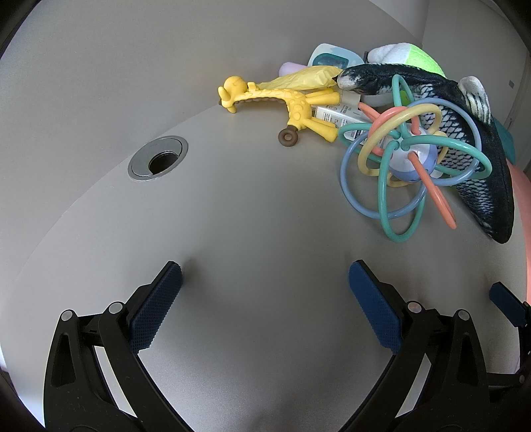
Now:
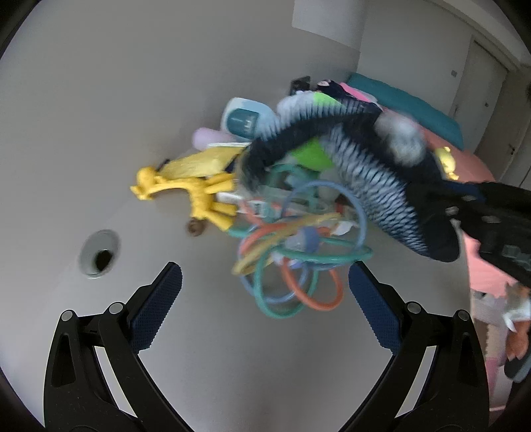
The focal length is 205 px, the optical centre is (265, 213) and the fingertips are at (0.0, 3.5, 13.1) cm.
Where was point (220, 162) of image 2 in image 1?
[326, 73]
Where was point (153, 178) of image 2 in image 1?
[243, 85]
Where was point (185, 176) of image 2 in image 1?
[281, 88]
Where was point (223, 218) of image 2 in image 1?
[327, 128]
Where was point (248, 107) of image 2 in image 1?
[337, 53]
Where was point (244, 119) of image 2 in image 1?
[332, 63]
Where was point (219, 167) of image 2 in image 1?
[324, 79]
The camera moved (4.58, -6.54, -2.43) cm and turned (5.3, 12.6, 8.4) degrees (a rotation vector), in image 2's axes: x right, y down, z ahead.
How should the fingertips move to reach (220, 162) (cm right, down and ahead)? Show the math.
Same point in image 1: (326, 73)
Lens distortion: too large to triangulate
Depth by eye ≈ 19.2 cm
Right of the camera ≈ -4.4 cm
Down from the camera ≈ -5.1 cm
Offset = (right, down, depth) - fingertips = (-4.4, -5.1, 19.2) - (0.0, 3.5, 13.1) = (-4.4, -8.6, 6.1) cm
Would closing now pinch that exact spot? no
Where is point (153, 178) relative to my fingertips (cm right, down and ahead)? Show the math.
Same point in image 1: (243, 85)
Lens distortion: too large to triangulate
Depth by eye ≈ 20.7 cm
Right of the camera ≈ -12.9 cm
Down from the camera ≈ -4.0 cm
Offset = (right, down, depth) - fingertips = (-12.9, -4.0, 20.7) - (0.0, 3.5, 13.1) = (-12.9, -7.5, 7.6) cm
Would closing now pinch that exact spot? no
